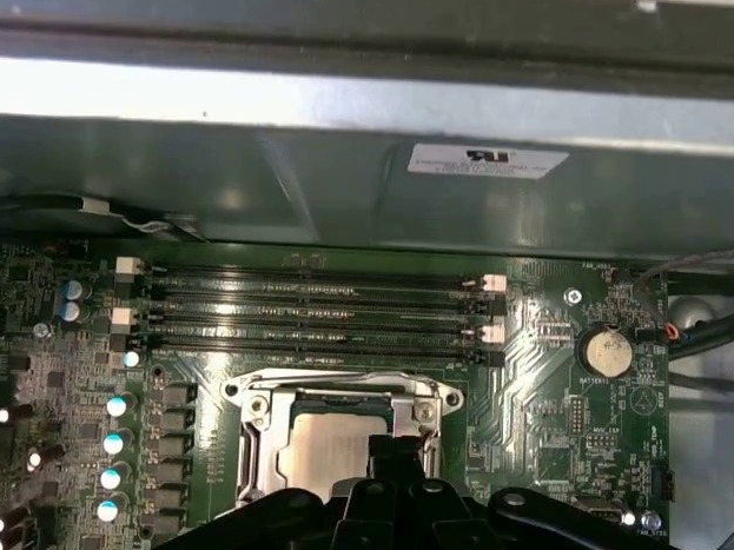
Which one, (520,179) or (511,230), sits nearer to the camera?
(520,179)

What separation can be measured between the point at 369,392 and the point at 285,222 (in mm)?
79

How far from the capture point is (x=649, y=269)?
19.9 cm

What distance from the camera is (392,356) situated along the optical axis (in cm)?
20.0

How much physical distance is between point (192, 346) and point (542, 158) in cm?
16.0

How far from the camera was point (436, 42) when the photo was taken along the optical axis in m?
0.056

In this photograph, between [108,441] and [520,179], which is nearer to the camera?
[520,179]

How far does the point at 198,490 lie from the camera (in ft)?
0.631

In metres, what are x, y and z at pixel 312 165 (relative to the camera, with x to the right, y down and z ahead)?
(-0.012, -0.024, 0.103)

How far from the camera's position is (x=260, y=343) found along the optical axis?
0.649ft

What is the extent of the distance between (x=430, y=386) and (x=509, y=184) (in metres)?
0.110

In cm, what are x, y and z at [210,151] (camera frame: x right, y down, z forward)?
(-3.5, -2.8, 10.4)

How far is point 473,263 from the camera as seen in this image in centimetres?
20.4

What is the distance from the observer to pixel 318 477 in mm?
188

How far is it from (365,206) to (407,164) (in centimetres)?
3.9

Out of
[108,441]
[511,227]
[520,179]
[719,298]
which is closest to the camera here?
[520,179]

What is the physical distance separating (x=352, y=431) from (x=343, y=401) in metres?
0.013

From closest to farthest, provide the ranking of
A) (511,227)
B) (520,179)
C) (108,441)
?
(520,179) < (511,227) < (108,441)

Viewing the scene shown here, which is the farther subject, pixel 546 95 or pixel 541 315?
pixel 541 315

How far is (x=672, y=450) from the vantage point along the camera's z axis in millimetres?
215

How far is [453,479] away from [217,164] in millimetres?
159

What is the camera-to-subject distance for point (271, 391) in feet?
0.639

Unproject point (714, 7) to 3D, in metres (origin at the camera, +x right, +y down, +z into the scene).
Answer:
(0.042, -0.033, 0.057)
